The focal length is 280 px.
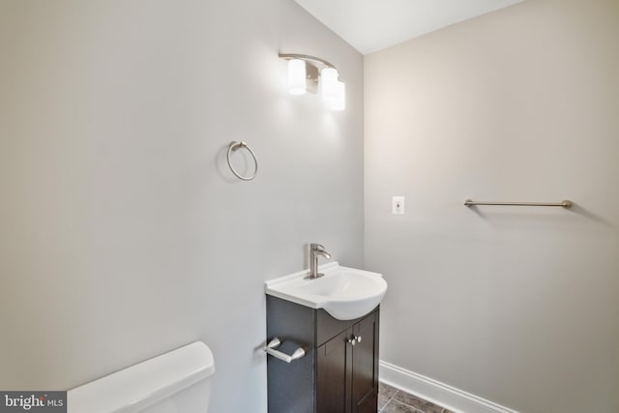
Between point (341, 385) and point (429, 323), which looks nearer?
point (341, 385)

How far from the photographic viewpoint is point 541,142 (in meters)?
1.49

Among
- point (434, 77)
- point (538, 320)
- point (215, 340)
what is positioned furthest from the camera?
point (434, 77)

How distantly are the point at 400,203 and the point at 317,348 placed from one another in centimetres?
116

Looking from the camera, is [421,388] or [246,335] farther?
[421,388]

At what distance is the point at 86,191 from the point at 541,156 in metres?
2.03

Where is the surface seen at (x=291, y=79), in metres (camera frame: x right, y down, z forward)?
(-0.09, -0.65, 1.42)

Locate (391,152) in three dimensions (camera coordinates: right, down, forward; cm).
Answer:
(59, -39, 200)

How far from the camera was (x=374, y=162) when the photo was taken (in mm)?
2074

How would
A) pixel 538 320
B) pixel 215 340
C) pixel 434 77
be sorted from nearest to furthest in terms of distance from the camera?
pixel 215 340 < pixel 538 320 < pixel 434 77

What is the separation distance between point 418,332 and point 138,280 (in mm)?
1758

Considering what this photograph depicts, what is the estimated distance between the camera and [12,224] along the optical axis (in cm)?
73

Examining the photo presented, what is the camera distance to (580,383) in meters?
1.43

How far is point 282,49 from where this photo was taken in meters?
1.45

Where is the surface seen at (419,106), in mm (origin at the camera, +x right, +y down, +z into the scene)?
(736, -668, 1864)

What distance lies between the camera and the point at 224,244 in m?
1.21

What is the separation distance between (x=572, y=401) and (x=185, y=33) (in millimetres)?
2529

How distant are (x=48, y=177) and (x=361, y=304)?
1.20 m

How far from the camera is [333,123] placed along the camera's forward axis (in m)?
1.80

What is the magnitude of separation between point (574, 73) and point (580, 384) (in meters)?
1.58

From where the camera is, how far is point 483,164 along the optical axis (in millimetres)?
1650

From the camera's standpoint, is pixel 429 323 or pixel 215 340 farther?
pixel 429 323

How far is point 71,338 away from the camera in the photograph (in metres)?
0.82
